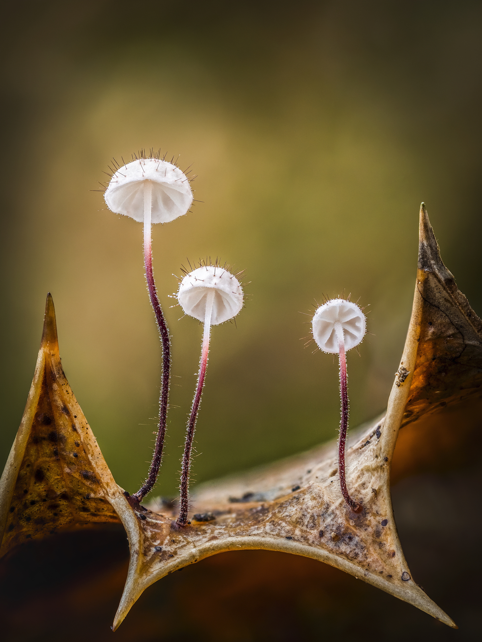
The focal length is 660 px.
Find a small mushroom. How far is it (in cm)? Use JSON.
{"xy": [148, 208], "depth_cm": 3.4}
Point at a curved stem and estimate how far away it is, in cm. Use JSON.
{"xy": [164, 345], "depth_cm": 3.3}
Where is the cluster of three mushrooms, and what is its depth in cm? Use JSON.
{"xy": [210, 304], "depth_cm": 3.3}
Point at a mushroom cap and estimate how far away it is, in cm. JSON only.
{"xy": [161, 193], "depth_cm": 3.6}
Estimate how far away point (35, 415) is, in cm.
2.9
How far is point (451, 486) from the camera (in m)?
0.03
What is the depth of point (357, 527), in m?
0.03
